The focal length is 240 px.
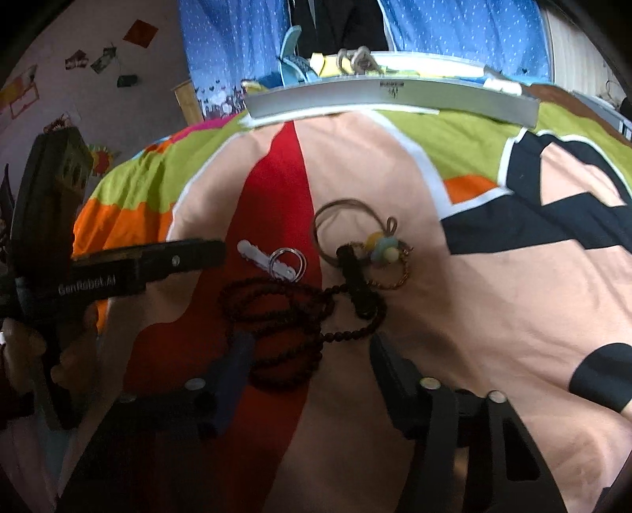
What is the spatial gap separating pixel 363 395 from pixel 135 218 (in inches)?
13.38

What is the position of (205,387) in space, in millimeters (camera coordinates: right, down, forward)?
(-36, 38, 70)

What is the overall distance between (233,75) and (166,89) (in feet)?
4.819

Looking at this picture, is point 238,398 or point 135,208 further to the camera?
point 135,208

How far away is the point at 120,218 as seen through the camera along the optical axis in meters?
0.300

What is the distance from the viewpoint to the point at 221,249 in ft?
0.495

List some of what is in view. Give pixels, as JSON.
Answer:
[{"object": "dark bead necklace", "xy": [276, 311]}]

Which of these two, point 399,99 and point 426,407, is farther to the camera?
point 399,99

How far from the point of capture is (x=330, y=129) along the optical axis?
0.216 m

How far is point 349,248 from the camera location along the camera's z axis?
18.2 cm

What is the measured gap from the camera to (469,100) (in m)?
0.152

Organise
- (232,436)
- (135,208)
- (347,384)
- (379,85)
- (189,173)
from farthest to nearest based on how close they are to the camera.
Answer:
1. (135,208)
2. (189,173)
3. (379,85)
4. (347,384)
5. (232,436)

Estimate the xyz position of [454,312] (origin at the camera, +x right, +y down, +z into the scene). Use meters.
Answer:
(0.088, 0.024, 0.131)

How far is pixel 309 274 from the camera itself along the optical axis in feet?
0.615

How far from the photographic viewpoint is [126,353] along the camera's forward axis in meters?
0.128

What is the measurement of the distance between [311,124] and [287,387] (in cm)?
24.4

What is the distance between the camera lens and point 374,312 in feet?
0.509
